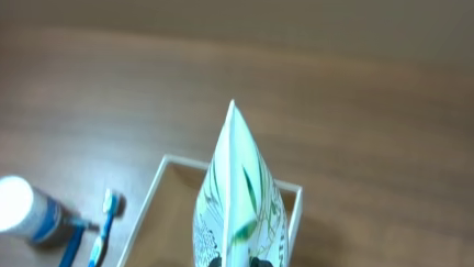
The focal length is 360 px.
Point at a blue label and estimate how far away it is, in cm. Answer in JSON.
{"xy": [51, 220], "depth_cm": 53.2}
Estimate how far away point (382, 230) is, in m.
0.49
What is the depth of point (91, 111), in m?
0.65
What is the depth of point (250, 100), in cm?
61.4
